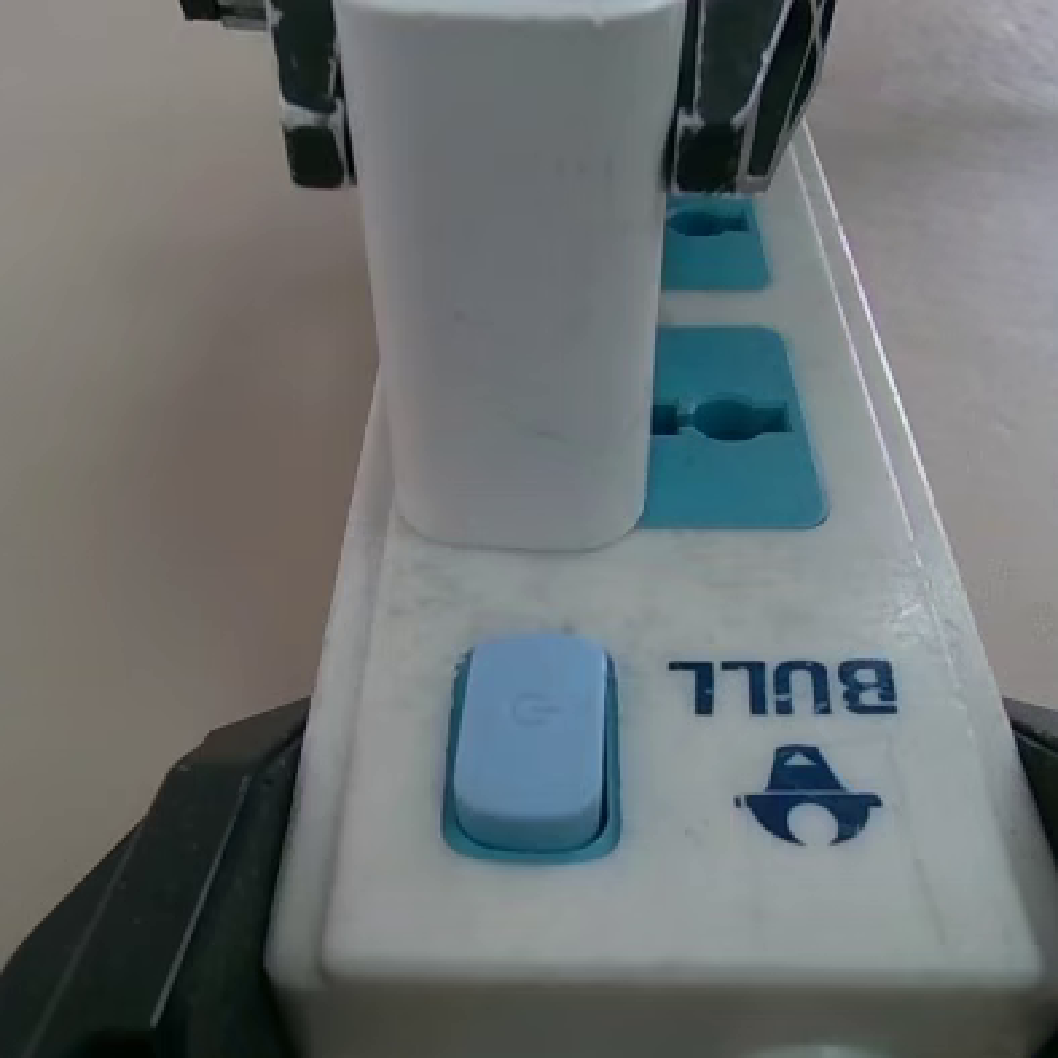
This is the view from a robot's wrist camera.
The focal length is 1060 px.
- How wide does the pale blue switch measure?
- Close to 1.1 centimeters.
